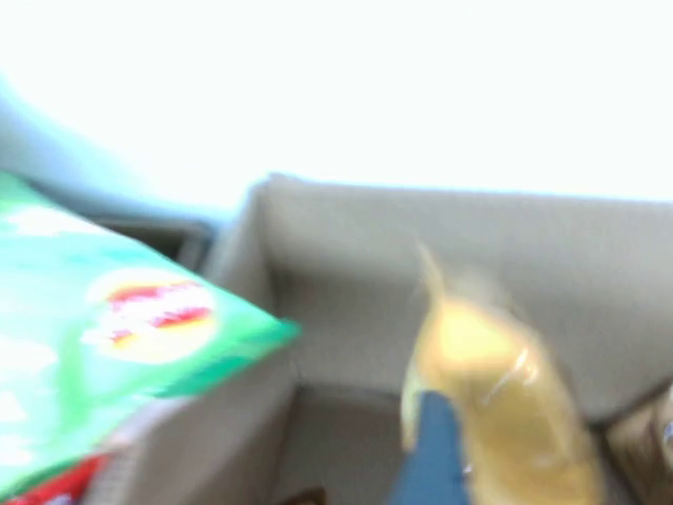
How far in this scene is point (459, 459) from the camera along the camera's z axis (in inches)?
3.54

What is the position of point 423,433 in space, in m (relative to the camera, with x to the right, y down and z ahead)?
(0.013, 0.025, 0.097)

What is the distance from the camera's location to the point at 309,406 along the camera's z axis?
1.319 feet

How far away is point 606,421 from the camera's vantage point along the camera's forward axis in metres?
0.381

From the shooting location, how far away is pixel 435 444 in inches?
3.67

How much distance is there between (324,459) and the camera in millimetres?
382

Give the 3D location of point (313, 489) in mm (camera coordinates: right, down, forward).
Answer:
(-12, 129, 371)

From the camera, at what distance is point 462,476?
86mm

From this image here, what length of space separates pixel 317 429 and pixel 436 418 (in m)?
0.302

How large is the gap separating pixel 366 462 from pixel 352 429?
2.2cm

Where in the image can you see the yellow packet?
[495, 400]

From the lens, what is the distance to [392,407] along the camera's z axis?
400 mm

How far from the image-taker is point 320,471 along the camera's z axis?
37.8 cm
